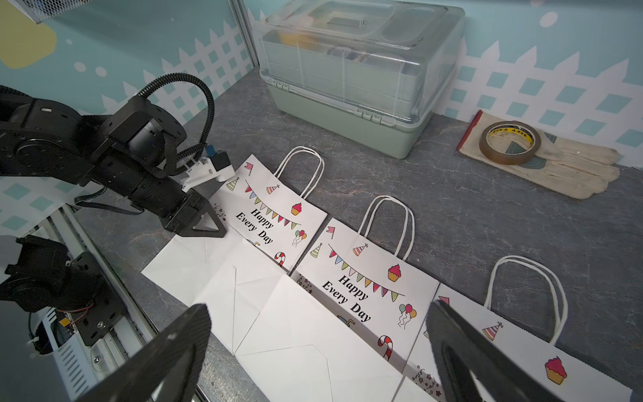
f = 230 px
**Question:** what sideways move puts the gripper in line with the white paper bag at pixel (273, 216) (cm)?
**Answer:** Maybe 9.7 cm to the left.

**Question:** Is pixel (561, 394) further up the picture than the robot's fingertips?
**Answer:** No.

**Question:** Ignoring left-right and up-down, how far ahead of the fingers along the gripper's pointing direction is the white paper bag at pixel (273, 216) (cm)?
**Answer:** Close to 35.0 cm.

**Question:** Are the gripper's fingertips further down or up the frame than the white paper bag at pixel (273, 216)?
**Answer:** In the frame, the gripper's fingertips appear further down.

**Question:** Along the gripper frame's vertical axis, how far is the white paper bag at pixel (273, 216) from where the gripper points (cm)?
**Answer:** Move the gripper 16.8 cm down.

